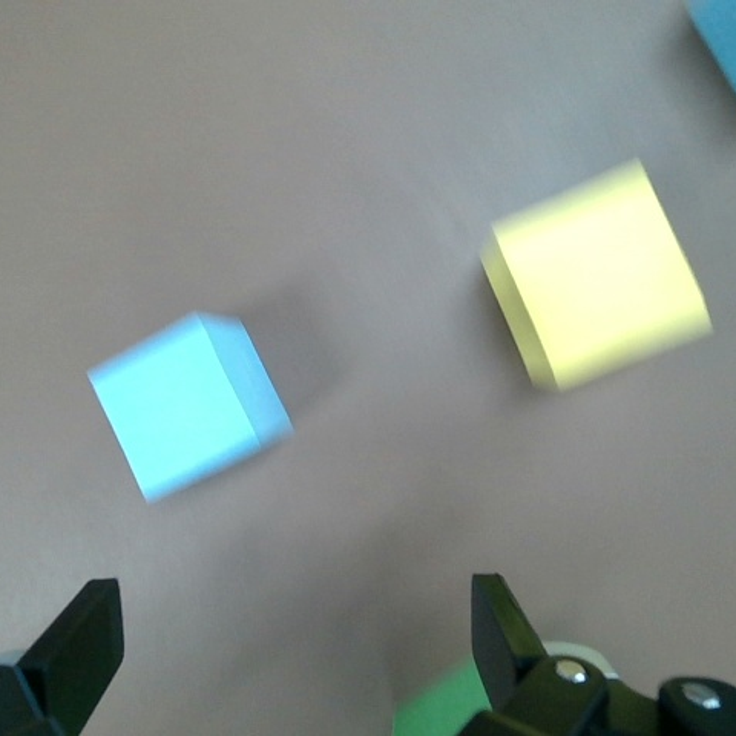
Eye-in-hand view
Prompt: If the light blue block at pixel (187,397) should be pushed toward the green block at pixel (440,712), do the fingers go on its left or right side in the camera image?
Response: Left.

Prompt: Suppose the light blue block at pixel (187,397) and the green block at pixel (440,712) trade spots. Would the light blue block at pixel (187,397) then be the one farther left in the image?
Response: No.

